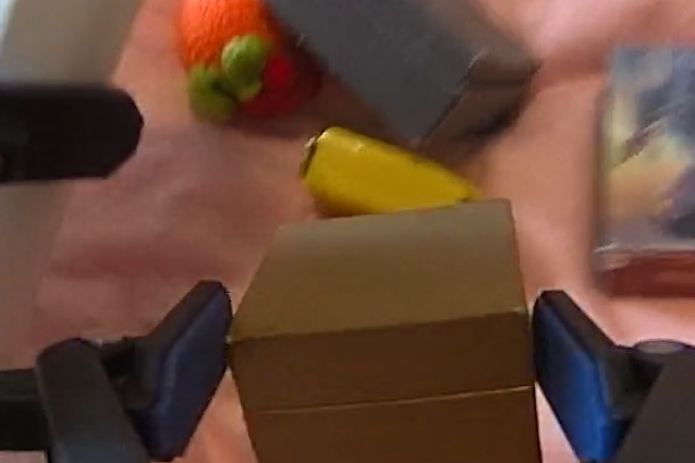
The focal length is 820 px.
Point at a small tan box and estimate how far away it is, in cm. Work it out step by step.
Position in the image: (382, 333)
Opposite edges: (233, 373), (531, 340)
Size in pixels = sqrt((531 - 233)^2 + (373 - 340)^2) = 300 px
Real size ≈ 4.5 cm
Distance = focal length * real size / size in pixels = 820 * 4.5 / 300 = 12.3 cm
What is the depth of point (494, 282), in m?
0.122
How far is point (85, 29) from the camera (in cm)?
13.9
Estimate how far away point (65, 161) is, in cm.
13.8
